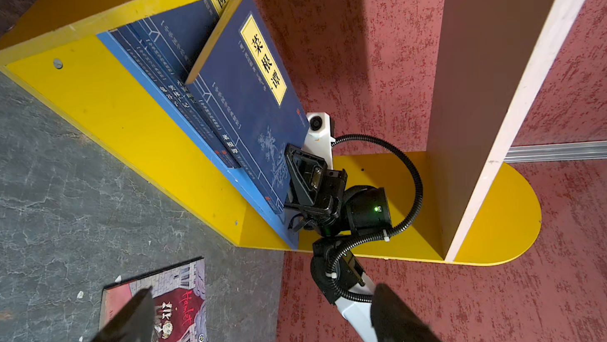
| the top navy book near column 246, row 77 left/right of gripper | left |
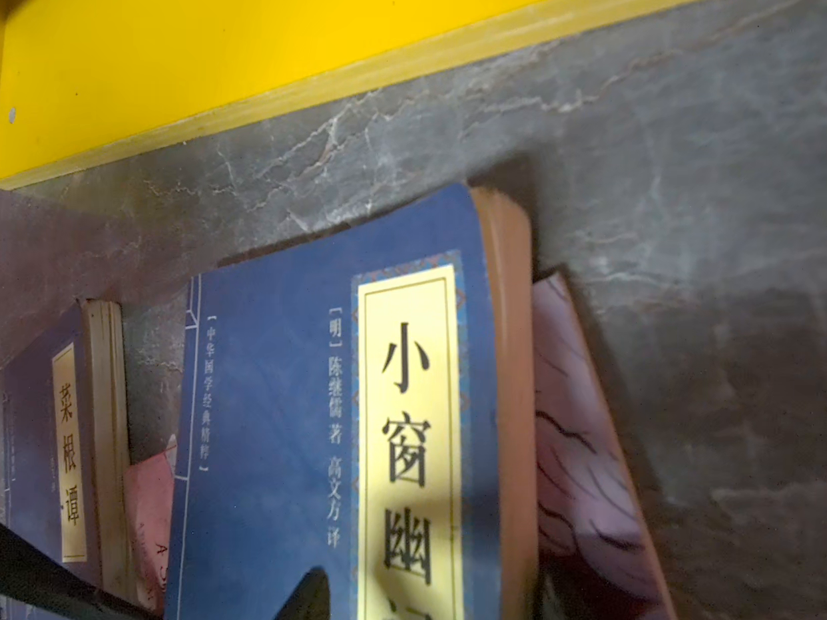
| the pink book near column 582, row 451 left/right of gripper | right |
